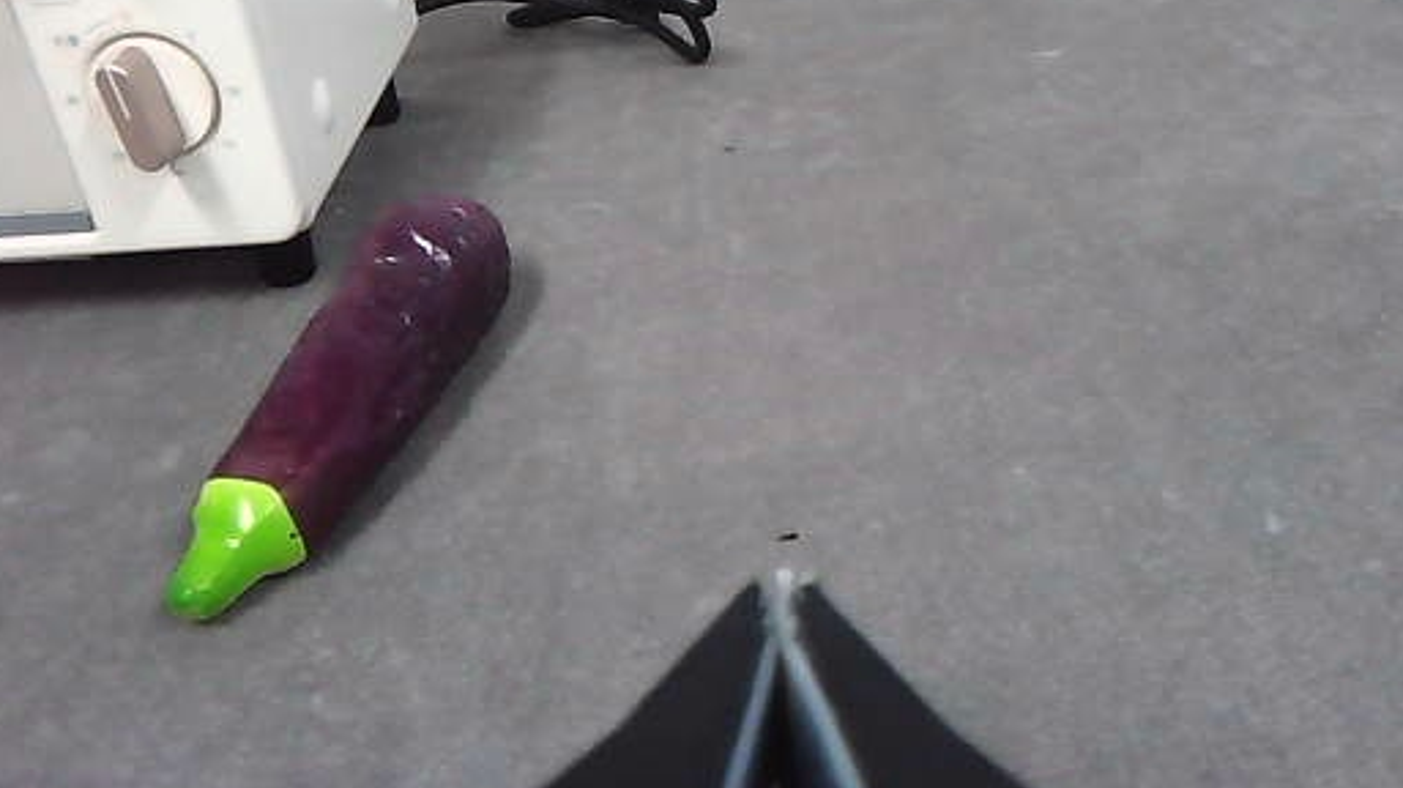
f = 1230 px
Would you say the eggplant is wider than 0.02 m? Return a boolean.
=> True
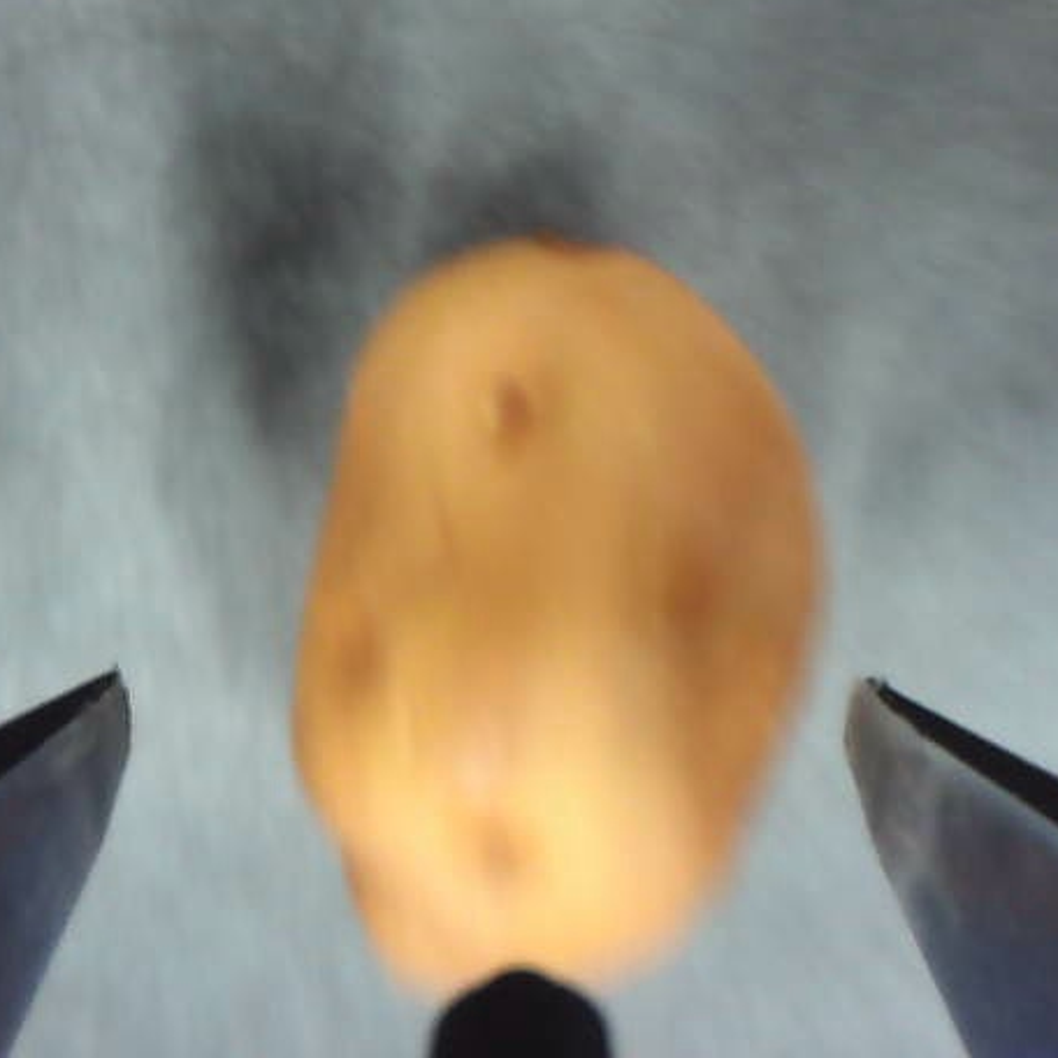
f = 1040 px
Would you say the orange-brown potato is wider than 0.03 m? Return a boolean.
=> True
